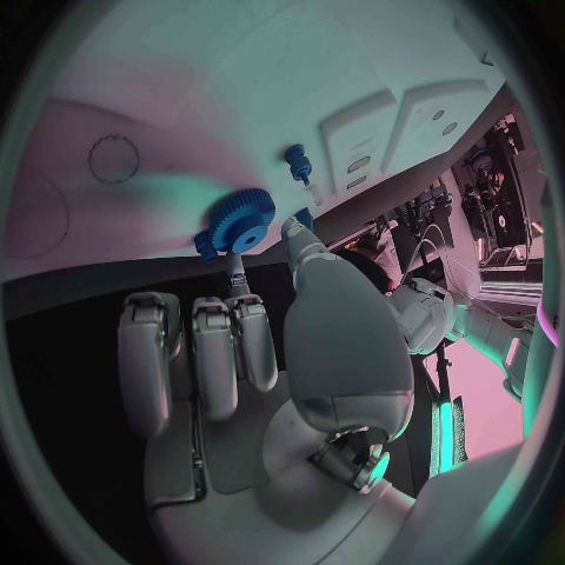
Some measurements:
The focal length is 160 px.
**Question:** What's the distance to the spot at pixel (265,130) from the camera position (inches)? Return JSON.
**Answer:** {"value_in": 2.7}

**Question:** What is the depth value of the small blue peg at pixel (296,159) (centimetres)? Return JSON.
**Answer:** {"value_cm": 8.9}

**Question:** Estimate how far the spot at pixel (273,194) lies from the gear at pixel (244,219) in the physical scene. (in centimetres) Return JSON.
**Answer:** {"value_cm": 3.6}

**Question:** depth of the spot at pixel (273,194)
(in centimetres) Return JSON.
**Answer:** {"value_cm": 13.3}

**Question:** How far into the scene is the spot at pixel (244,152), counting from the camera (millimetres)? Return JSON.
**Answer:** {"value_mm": 77}

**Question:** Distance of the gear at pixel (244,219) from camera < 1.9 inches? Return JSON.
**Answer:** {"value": false}

